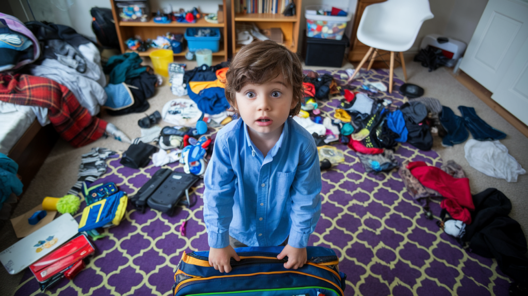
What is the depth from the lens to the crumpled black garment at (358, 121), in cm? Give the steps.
Edge pixels: (349, 115), (369, 115)
True size parallel to the image plane ≈ 16.2 cm
Size in pixels = 369 − 349 = 20 px
Focal length ≈ 280 px
Distance = focal length × true size ÷ size in pixels = 280 × 16.2 ÷ 20 = 226.8 cm
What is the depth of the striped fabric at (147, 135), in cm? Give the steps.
Edge pixels: (133, 140), (159, 135)
True size parallel to the image plane ≈ 20.6 cm
Size in pixels = √((159 − 133)² + (140 − 135)²) = 26 px
Distance = focal length × true size ÷ size in pixels = 280 × 20.6 ÷ 26 = 221.8 cm
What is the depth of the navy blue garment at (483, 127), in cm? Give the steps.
Edge pixels: (458, 106), (500, 139)
True size parallel to the image plane ≈ 44.5 cm
Size in pixels = √((500 − 458)² + (139 − 106)²) = 53 px
Distance = focal length × true size ÷ size in pixels = 280 × 44.5 ÷ 53 = 235.1 cm
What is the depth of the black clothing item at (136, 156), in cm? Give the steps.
Edge pixels: (146, 143), (129, 167)
True size parallel to the image plane ≈ 20.5 cm
Size in pixels = √((146 − 129)² + (167 − 143)²) = 29 px
Distance = focal length × true size ÷ size in pixels = 280 × 20.5 ÷ 29 = 197.9 cm
